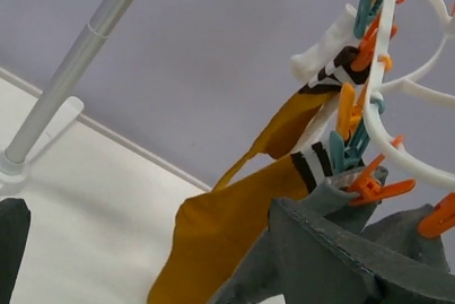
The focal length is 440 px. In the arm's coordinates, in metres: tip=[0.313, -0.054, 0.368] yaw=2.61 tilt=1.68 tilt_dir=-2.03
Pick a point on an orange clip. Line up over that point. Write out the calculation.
Orange clip: at (436, 223)
Where the gripper would land: below the picture
Error right in the picture: about 0.220 m
Error up in the picture: about 0.084 m
Picture right, in the arm's axes = (cos(yaw), sin(yaw)) = (cos(2.61), sin(2.61)) = (-0.862, 0.507)
Picture up, in the arm's axes = (-sin(yaw), cos(yaw)) = (-0.507, -0.862)
Move = error right * picture right + error up * picture up = 0.220 * (-0.862, 0.507) + 0.084 * (-0.507, -0.862) = (-0.232, 0.039) m
New position = tip + move = (0.313, -0.054) + (-0.232, 0.039) = (0.081, -0.015) m
Length of the move = sqrt((-0.232)^2 + 0.039^2) = 0.235 m
Lined up already (within 0.02 m)? 0.235 >= 0.02, so no
